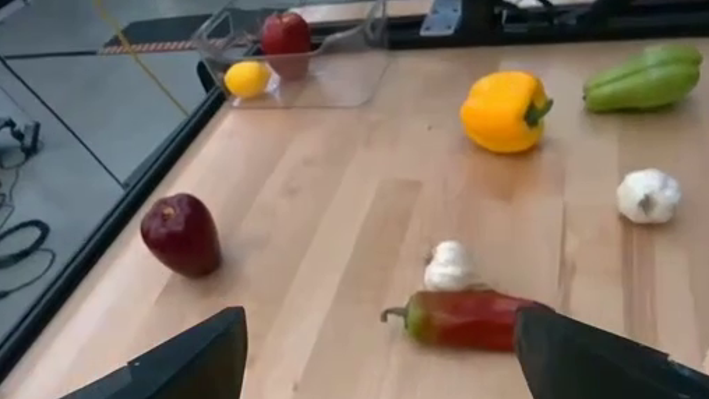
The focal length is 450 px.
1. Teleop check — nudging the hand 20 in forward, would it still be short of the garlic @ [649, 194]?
no
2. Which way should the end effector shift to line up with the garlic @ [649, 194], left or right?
right
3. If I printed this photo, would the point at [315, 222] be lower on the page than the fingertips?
no
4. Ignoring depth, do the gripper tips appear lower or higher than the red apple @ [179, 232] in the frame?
lower
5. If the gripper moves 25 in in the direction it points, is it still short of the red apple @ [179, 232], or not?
no
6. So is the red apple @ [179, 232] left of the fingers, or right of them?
left
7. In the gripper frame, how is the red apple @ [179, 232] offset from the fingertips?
left: 6.2 in, down: 2.8 in, forward: 12.1 in
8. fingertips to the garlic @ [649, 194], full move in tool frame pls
right: 9.8 in, down: 1.0 in, forward: 10.6 in
